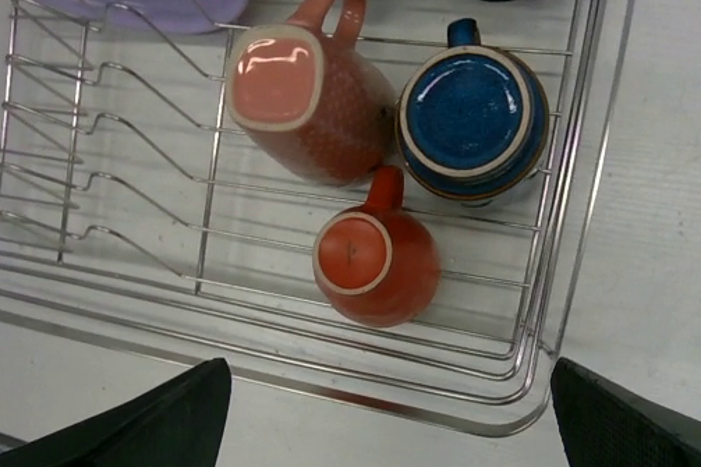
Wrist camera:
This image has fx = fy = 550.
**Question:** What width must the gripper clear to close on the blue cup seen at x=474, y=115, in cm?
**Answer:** Approx. 6.0 cm.

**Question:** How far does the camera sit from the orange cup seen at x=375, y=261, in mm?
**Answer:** Approx. 247 mm.

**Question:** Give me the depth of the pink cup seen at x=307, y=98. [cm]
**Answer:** Approx. 21.6 cm.

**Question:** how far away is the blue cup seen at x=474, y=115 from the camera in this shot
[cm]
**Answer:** Approx. 20.9 cm.

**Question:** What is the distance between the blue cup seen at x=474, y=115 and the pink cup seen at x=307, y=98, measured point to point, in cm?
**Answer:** Approx. 6.6 cm.

